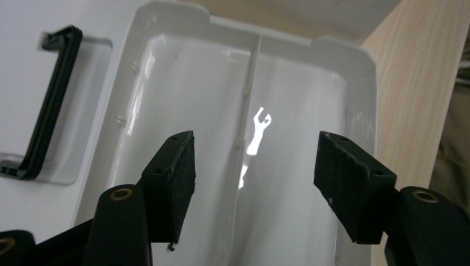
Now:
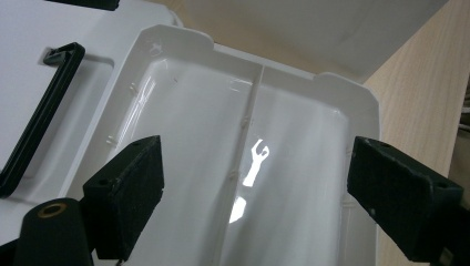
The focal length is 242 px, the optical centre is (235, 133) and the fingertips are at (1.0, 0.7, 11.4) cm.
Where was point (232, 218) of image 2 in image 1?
[240, 185]
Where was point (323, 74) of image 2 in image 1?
[320, 40]
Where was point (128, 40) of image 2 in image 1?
[123, 18]
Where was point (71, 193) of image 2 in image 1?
[92, 171]
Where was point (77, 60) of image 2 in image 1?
[76, 43]
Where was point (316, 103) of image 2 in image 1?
[314, 68]
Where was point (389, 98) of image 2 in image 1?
[387, 57]
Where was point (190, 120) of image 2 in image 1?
[193, 94]
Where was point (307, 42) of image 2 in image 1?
[303, 7]
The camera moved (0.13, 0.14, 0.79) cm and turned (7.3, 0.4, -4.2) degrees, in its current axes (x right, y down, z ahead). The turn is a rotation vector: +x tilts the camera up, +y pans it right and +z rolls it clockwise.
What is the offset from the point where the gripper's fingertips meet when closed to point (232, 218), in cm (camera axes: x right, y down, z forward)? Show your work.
In image 1: (240, 185)
Lens distortion: small
With the camera's turn undone = (240, 185) rotated by (-7.3, -0.4, 4.2) degrees = (233, 218)
Disparity in x = 233 − 232 = 1 px, too small to triangulate
Depth ≈ 16.2 cm
Right of the camera = (x − centre x) × depth ÷ focal length = (232 − 235) × 16.2 ÷ 242 = -0.2 cm
Down from the camera = (y − centre y) × depth ÷ focal length = (218 − 133) × 16.2 ÷ 242 = 5.7 cm
Offset = (right, down, depth) − fingertips = (-0.2, 5.7, 16.2) − (1.0, 0.7, 11.4) = (-1.2, 5.0, 4.8) cm
Between the fingers? no
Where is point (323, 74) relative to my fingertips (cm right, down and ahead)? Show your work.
In image 1: (320, 40)
Lens distortion: small
With the camera's turn undone = (320, 40) rotated by (-7.3, -0.4, 4.2) degrees = (320, 80)
Disparity in y = 80 − 74 = 6 px, too small to triangulate
Depth ≈ 16.9 cm
Right of the camera = (x − centre x) × depth ÷ focal length = (323 − 235) × 16.9 ÷ 242 = 6.1 cm
Down from the camera = (y − centre y) × depth ÷ focal length = (74 − 133) × 16.9 ÷ 242 = -4.1 cm
Offset = (right, down, depth) − fingertips = (6.1, -4.1, 16.9) − (1.0, 0.7, 11.4) = (5.1, -4.8, 5.5) cm
Between the fingers? no
